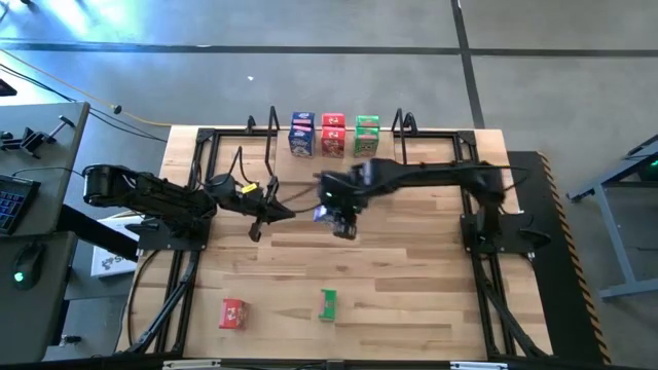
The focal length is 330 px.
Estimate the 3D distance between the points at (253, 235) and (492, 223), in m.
0.63
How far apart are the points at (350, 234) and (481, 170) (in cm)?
33.2
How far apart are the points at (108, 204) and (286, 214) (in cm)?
40.0
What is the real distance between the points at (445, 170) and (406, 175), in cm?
7.9
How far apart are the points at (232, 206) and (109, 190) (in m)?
0.28
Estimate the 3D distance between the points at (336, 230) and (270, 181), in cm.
23.8
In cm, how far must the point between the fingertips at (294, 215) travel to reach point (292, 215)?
0.8
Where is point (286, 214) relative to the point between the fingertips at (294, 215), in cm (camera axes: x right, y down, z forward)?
-2.1, -0.4, -0.8
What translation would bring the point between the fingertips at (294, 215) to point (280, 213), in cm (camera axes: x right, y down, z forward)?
-3.7, -0.6, -1.0
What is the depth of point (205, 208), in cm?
85.3
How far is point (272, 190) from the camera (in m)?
0.92
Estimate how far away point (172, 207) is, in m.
0.88
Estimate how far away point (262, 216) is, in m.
0.86
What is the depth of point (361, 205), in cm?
77.7
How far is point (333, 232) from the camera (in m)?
0.80
